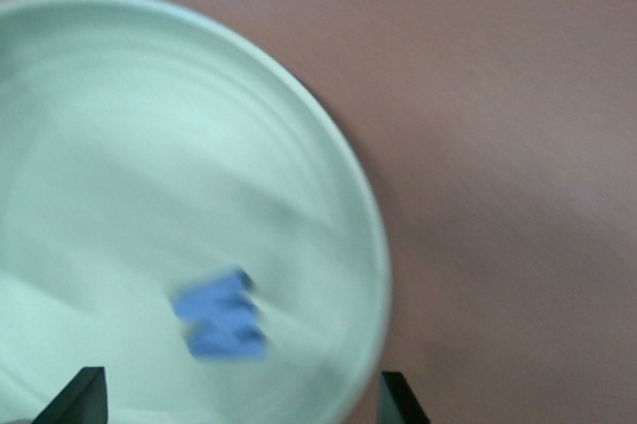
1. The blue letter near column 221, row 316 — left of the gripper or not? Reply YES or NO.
YES
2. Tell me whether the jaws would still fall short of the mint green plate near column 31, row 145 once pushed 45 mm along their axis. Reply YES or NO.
NO
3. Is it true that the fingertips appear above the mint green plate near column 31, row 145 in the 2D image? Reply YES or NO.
NO.
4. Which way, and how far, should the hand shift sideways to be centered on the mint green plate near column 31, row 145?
That's 8.4 cm left.
